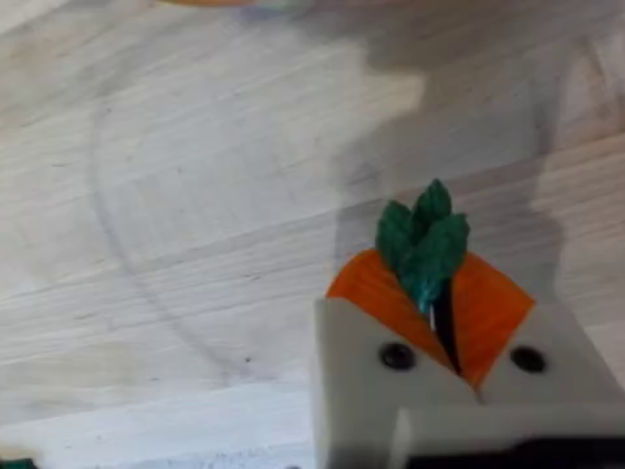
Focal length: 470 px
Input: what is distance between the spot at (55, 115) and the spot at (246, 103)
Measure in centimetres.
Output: 11.0 centimetres
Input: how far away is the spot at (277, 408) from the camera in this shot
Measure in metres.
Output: 0.292 metres
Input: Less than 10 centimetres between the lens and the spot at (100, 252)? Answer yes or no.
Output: no
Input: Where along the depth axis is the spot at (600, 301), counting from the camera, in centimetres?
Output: 23.8 centimetres
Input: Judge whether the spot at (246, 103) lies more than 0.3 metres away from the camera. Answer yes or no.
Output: no
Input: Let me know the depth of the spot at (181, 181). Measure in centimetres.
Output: 25.6 centimetres
